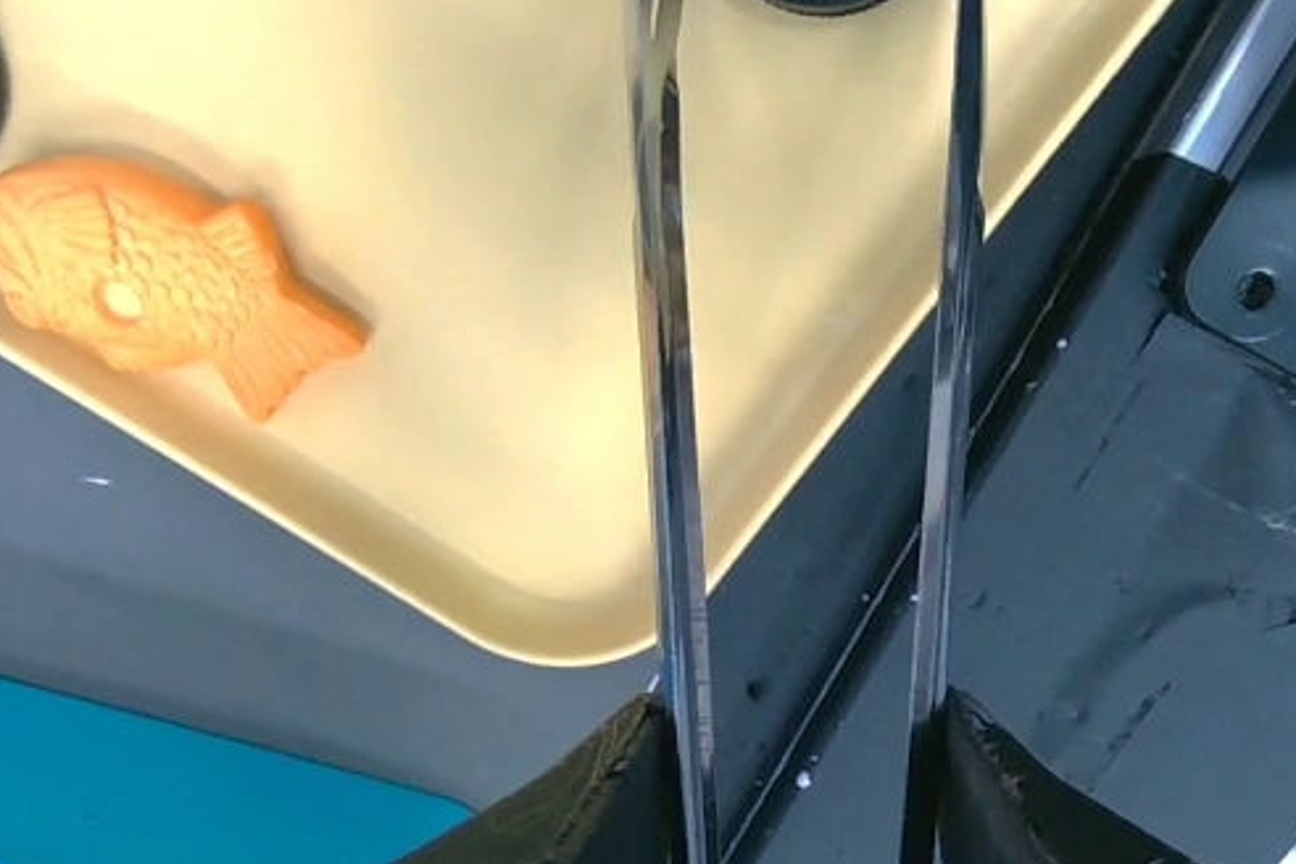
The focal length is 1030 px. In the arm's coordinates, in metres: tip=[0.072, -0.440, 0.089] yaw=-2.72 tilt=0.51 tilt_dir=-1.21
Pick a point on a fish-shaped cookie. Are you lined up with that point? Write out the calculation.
Fish-shaped cookie: pixel (164, 277)
Spot straight below the gripper: (793, 532)
Error right in the image ≈ -0.109 m
Error up in the image ≈ 0.060 m
Image right, in the arm's axes = (cos(yaw), sin(yaw)) = (cos(-2.72), sin(-2.72)) = (-0.912, -0.409)
Image up, in the arm's axes = (-sin(yaw), cos(yaw)) = (0.409, -0.912)
Move = error right × image right + error up × image up = -0.109 × (-0.912, -0.409) + 0.060 × (0.409, -0.912) = (0.124, -0.010) m
New position = tip + move = (0.072, -0.440) + (0.124, -0.010) = (0.196, -0.450) m
Distance to move = √(0.124² + (-0.010)²) = 0.124 m
Lined up (within 0.02 m)? 0.124 ≥ 0.02, so no
